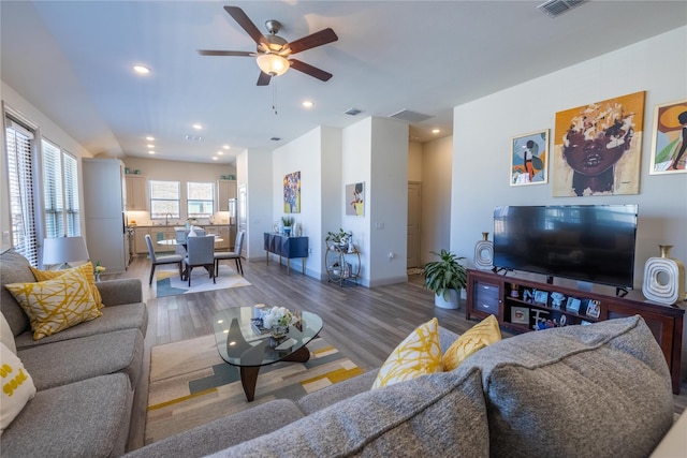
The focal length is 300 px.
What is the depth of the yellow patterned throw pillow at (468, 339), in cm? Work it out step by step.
Opposite edges: (442, 361), (499, 325)
Real span ≈ 23.7 cm
Apparent span = √((499 − 442)² + (361 − 325)²) = 67 px
Distance = focal length × real span ÷ apparent span = 300 × 23.7 ÷ 67 = 106.1 cm
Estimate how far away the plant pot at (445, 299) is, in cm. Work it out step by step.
Opposite edges: (434, 299), (460, 299)
Real span ≈ 34.6 cm
Apparent span = 460 − 434 = 26 px
Distance = focal length × real span ÷ apparent span = 300 × 34.6 ÷ 26 = 399.2 cm
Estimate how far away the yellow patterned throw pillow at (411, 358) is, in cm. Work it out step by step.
Opposite edges: (371, 387), (442, 368)
Real span ≈ 25.9 cm
Apparent span = √((442 − 371)² + (387 − 368)²) = 73 px
Distance = focal length × real span ÷ apparent span = 300 × 25.9 ÷ 73 = 106.4 cm
